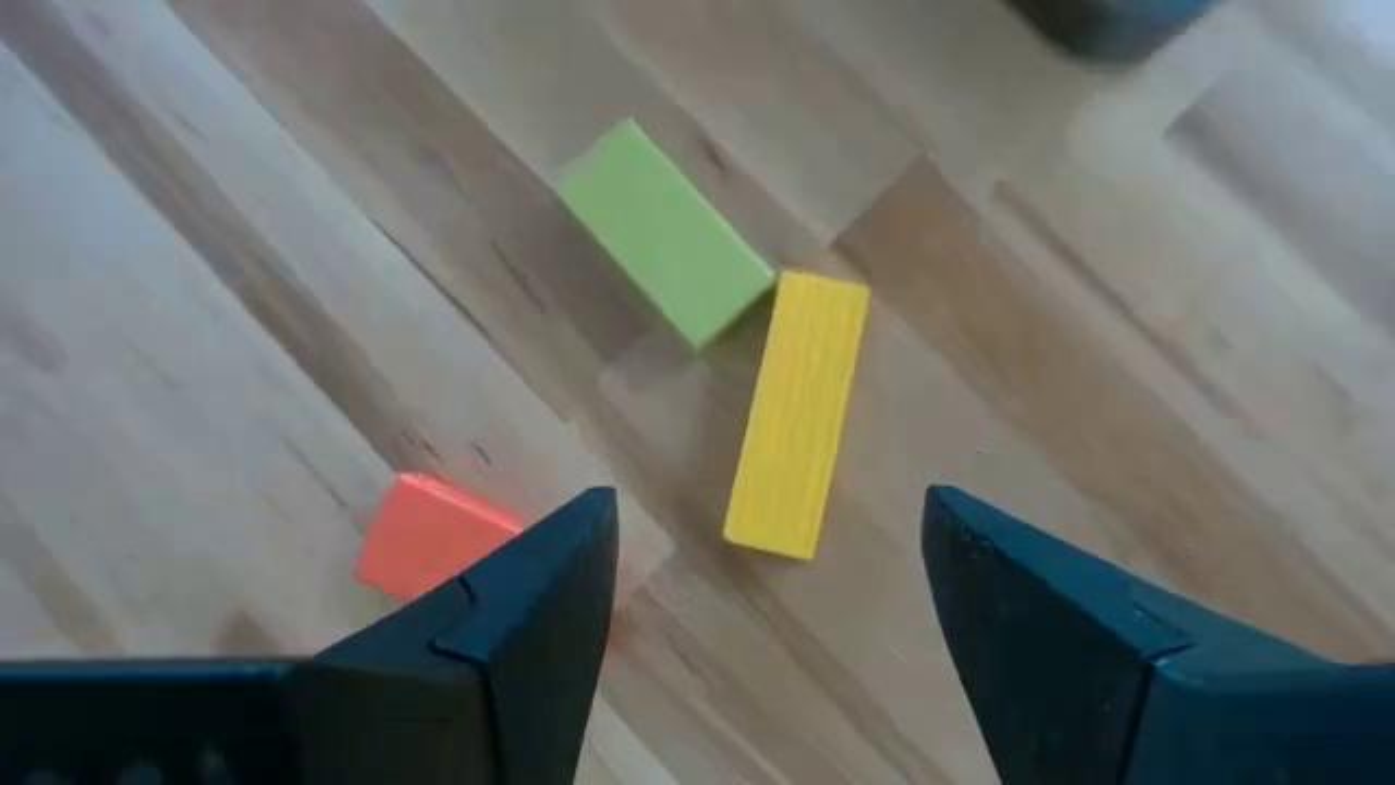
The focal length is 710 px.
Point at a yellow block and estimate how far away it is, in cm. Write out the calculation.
Position in the image: (820, 306)
Edge pixels: (767, 551), (827, 281)
Apparent size = sqrt((827 - 767)^2 + (551 - 281)^2) = 277 px
Real size: about 7.2 cm
Distance = focal length * real size / apparent size = 710 * 7.2 / 277 = 18.5 cm
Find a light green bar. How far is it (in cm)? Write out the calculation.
Position in the image: (685, 258)
Edge pixels: (588, 152), (737, 314)
Apparent size = sqrt((737 - 588)^2 + (314 - 152)^2) = 220 px
Real size: about 6.1 cm
Distance = focal length * real size / apparent size = 710 * 6.1 / 220 = 19.7 cm
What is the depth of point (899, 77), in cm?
20.7
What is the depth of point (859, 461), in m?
0.20
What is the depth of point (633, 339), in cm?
20.3
